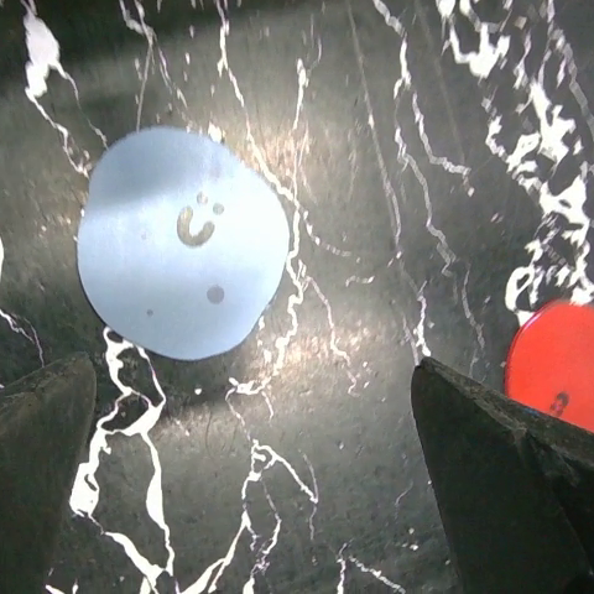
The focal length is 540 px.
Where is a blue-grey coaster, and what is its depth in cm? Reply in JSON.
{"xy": [183, 223], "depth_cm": 20.9}
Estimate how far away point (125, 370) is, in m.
0.208
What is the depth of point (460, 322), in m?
0.251
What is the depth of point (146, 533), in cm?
21.5
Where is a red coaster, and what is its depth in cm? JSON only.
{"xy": [573, 374], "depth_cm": 27.2}
